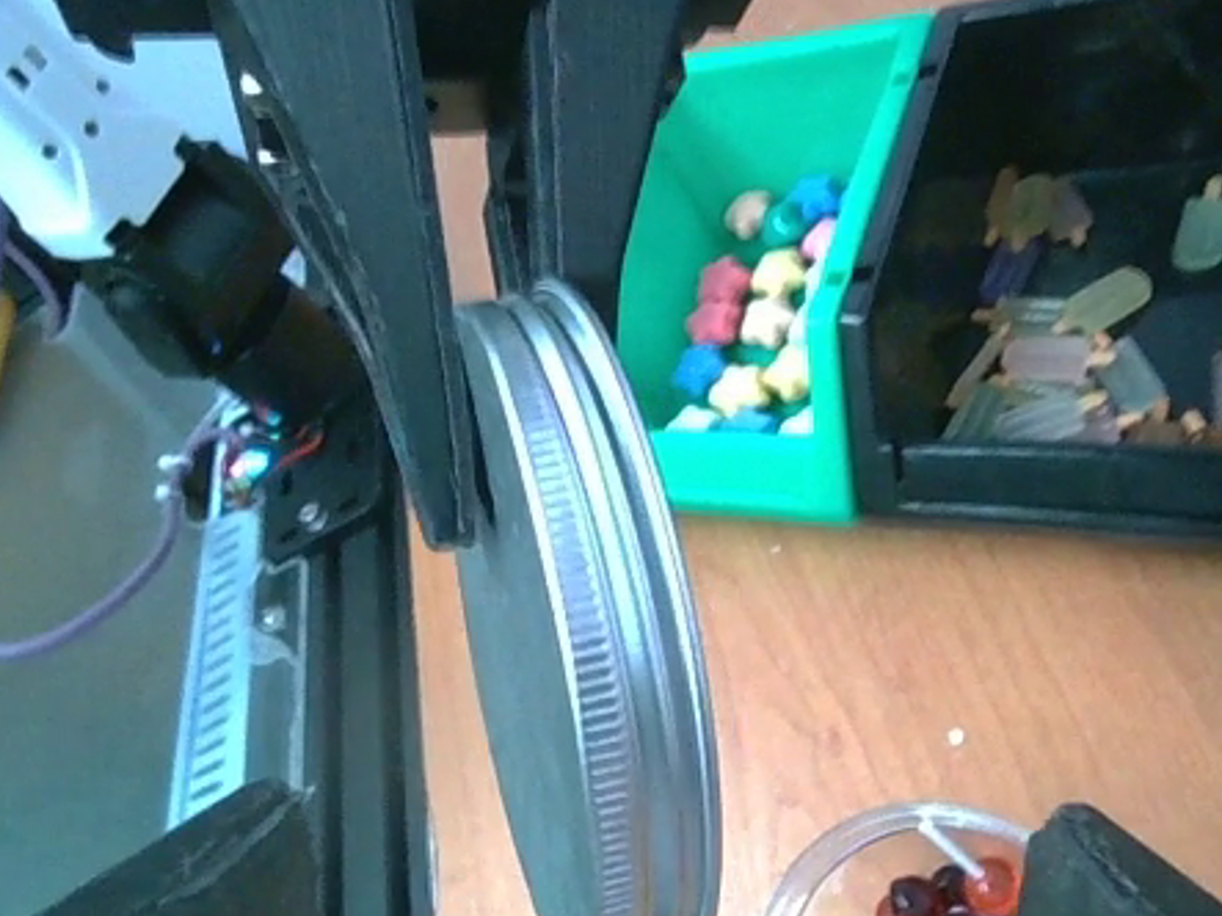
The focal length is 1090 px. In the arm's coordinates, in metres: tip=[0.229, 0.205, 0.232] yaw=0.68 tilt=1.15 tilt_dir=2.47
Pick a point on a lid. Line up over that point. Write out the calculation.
Lid: pixel (575, 586)
Going straight down, the gripper lands at: (702, 875)
Offset right in the image ~ -0.004 m
Offset up in the image ~ 0.022 m
Image right, in the arm's axes = (cos(yaw), sin(yaw)) = (cos(0.68), sin(0.68)) = (0.778, 0.629)
Image up, in the arm's axes = (-sin(yaw), cos(yaw)) = (-0.629, 0.778)
Move = offset right * image right + offset up * image up = -0.004 * (0.778, 0.629) + 0.022 * (-0.629, 0.778) = (-0.017, 0.015) m
Goal = tip + move = (0.229, 0.205) + (-0.017, 0.015) = (0.212, 0.220) m
Length of the move = sqrt((-0.017)**2 + 0.015**2) = 0.023 m
Already lined up (within 0.02 m)? 0.023 >= 0.02, so no
